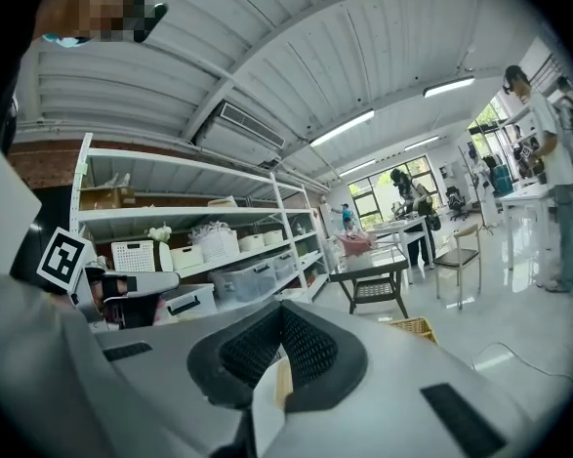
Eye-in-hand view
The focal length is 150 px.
**I'd like to know which is nearer the camera: the spot at (176,114) or the spot at (372,133). Return JSON.**
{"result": "spot at (176,114)"}

**If you measured straight from the spot at (372,133) to the spot at (330,201) with a ruler, what would you get? I need it in feet. Return JSON.**
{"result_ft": 8.8}

**Range to the spot at (253,148)? I need it in feet. Return JSON.**
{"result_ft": 7.1}

**I'm wondering how far the spot at (225,207) is from the spot at (253,148). I need it in feet. Return JSON.**
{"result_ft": 4.7}

**distance from camera to the spot at (330,201)? I need it in feet. Return JSON.**
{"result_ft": 17.1}

**How far is the spot at (225,207) from where the picture was taken? I need it in feet. Return JSON.**
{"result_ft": 4.0}

**depth from camera for the spot at (261,134)
I need it in feet. Return JSON.**
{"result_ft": 6.3}

**Find the real distance, not the image one, between the spot at (261,134) and the spot at (176,114). I need it in feet. Return JSON.**
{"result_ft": 3.9}

